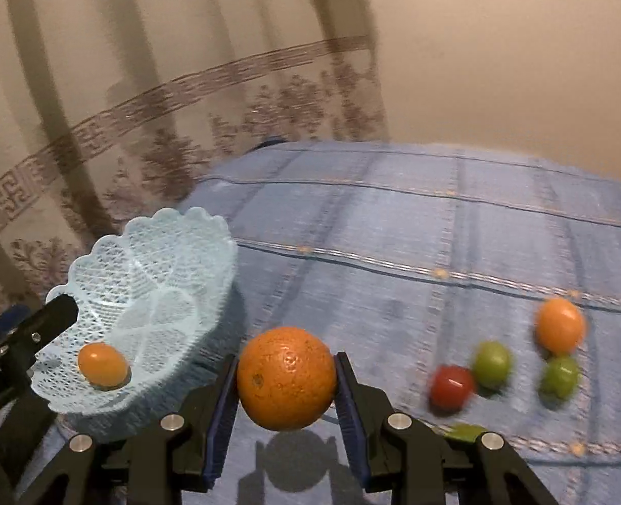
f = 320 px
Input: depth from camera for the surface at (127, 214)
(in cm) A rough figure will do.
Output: It's about 37 cm away.
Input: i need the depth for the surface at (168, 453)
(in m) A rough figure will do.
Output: Estimated at 0.06 m.
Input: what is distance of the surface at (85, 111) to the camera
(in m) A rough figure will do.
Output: 0.28 m.
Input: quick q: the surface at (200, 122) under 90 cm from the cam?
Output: Yes.
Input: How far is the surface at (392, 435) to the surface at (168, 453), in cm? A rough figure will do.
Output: ~6 cm
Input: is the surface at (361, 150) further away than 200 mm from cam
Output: Yes.
